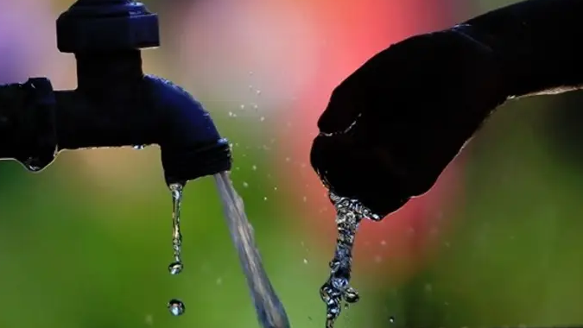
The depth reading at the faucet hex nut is 515 mm.
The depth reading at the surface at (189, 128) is 529 mm.
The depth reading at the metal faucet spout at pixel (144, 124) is 530 mm.
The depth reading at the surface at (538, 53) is 516 mm.
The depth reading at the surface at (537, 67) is 517 mm.
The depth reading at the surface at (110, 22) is 515 mm.
